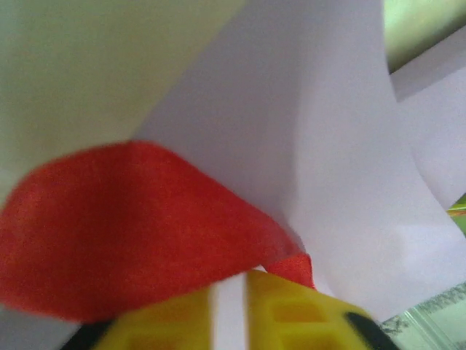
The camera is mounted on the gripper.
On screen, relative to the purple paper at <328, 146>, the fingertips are lower.
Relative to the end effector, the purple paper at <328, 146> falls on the right.
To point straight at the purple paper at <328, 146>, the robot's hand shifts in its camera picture up.
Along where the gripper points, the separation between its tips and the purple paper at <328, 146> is 2.4 cm.
